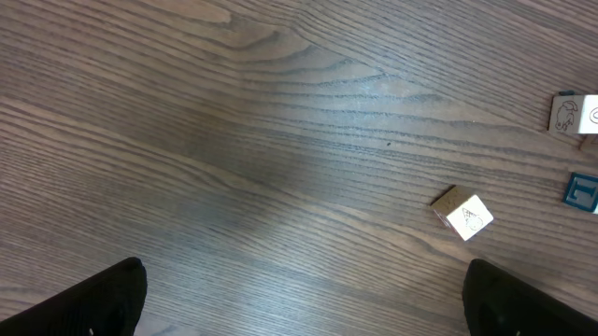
Can you measure the spot at pixel 411,293 to the spot at pixel 249,187 (centimeters)? Round it.
Answer: around 19cm
Can you measure the spot at pixel 215,278 to the spot at pixel 531,41 (centimeters)? Round it.
Answer: around 35cm
Can you measure the spot at pixel 274,229 to the spot at pixel 254,50 (centimeters)? Round it.
Answer: around 15cm
Please tell me the depth of the spot at pixel 249,187 as seen from the camera. (in centimeters) Round it.
Answer: around 27cm
Find the depth of the spot at pixel 411,293. (in centimeters) Round it.
Answer: around 29cm
